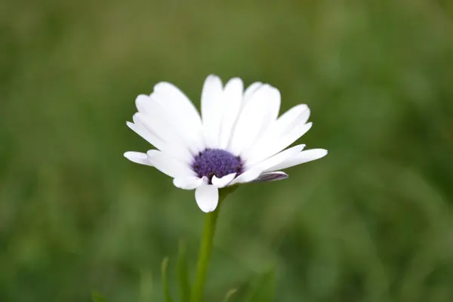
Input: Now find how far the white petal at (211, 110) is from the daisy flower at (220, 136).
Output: About 0.8 cm.
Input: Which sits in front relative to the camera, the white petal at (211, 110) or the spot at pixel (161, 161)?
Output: The spot at pixel (161, 161).
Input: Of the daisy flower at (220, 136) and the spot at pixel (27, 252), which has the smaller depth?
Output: The daisy flower at (220, 136).
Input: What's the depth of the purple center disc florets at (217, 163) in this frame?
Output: About 20.9 cm.
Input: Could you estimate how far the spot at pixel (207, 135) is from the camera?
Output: About 22.4 cm.
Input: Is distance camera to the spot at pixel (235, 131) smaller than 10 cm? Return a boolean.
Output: False
